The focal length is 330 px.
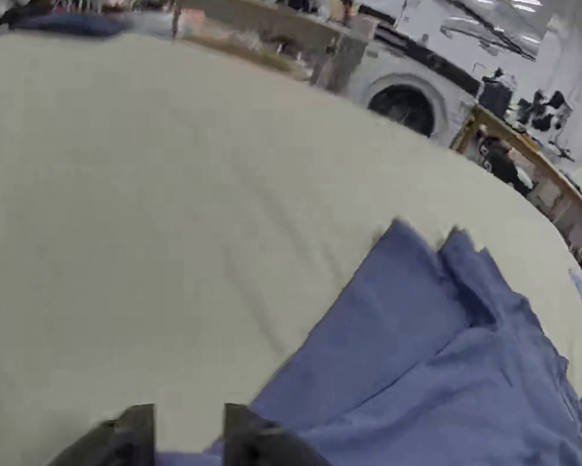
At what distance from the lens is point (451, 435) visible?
0.846 feet

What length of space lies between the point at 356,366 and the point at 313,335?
4.6cm

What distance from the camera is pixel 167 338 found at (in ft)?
0.655

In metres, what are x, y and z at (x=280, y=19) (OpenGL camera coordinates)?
(0.019, 0.950, -1.329)

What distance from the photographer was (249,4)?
1259 millimetres

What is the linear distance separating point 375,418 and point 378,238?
0.769 ft

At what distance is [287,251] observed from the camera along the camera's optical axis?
1.049 feet

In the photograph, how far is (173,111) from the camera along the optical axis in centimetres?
44.3

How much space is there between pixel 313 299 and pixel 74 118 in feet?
1.134

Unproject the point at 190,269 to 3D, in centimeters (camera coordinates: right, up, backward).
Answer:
(-7.7, -2.8, -25.0)

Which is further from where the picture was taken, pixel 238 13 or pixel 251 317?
pixel 238 13

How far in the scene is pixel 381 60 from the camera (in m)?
1.360

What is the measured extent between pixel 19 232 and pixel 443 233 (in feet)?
1.857

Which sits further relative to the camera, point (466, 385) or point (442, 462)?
point (466, 385)

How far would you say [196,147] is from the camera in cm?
38.9

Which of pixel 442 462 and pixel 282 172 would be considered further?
pixel 282 172

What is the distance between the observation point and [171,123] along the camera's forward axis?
1.351 ft

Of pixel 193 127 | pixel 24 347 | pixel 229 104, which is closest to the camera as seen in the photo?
pixel 24 347

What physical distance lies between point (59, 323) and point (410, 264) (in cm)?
37.9

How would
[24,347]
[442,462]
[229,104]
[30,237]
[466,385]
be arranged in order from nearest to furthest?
[24,347] → [30,237] → [442,462] → [466,385] → [229,104]

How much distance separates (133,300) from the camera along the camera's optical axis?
0.677 ft

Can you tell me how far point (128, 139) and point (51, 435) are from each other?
1.052ft

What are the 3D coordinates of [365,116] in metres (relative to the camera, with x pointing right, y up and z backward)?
(0.217, 0.313, -0.891)
